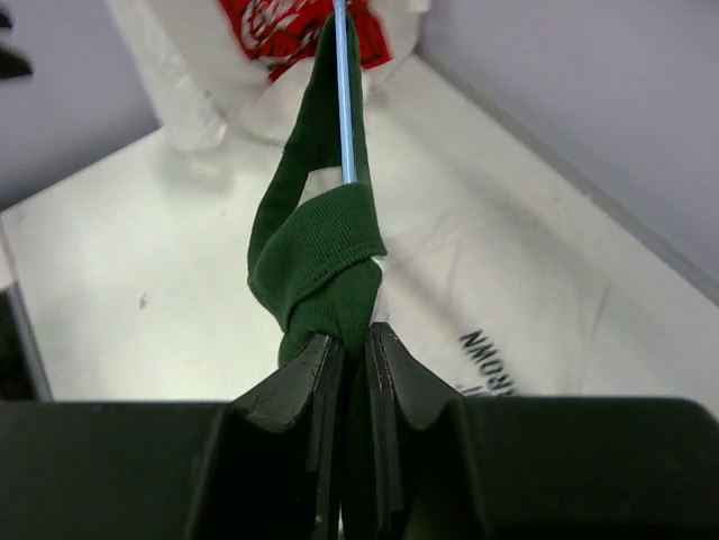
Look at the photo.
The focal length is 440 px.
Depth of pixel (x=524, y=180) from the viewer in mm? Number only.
608
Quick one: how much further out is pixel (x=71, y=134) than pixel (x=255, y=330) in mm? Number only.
145
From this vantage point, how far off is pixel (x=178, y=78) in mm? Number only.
520
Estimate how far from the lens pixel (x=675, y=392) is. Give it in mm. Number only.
463
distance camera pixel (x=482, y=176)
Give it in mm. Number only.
619
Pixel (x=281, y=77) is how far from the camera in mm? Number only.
691
